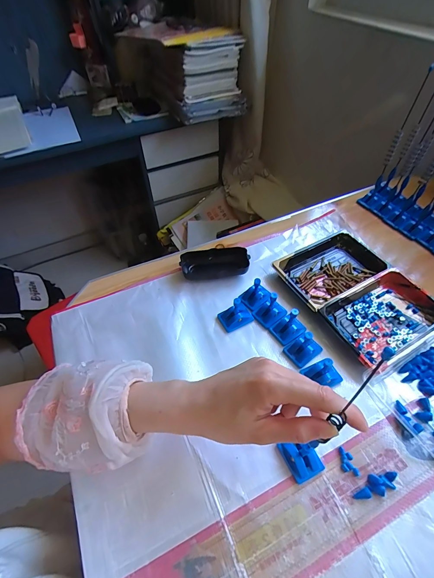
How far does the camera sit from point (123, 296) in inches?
18.44

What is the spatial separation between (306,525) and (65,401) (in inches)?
10.23

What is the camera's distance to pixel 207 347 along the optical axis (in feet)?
1.345

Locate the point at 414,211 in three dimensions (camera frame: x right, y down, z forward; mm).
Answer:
(392, -154, 586)

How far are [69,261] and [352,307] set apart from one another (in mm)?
1622

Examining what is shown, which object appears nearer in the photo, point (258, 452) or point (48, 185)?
point (258, 452)

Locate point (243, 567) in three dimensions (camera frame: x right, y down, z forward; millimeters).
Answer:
(24, 251, 267)

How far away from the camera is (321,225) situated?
572 millimetres

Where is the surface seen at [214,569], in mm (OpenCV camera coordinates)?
(-3, 252, 266)

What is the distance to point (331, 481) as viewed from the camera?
1.016 ft

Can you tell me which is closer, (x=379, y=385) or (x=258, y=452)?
(x=258, y=452)

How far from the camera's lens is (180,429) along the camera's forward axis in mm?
269

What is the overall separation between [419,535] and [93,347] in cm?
42.1

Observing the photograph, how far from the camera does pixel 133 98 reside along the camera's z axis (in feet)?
3.547

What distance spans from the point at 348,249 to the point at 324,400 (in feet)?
1.233

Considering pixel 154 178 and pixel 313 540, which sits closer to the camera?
pixel 313 540

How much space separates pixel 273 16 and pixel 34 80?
958 millimetres

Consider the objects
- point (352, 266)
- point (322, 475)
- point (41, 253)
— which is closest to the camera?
point (322, 475)

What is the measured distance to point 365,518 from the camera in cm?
28.9

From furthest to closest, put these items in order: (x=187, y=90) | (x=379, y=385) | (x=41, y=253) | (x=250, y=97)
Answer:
(x=41, y=253) > (x=250, y=97) > (x=187, y=90) > (x=379, y=385)

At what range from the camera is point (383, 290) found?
0.466 m

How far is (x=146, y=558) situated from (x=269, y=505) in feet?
0.405

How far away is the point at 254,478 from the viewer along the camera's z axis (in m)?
0.312
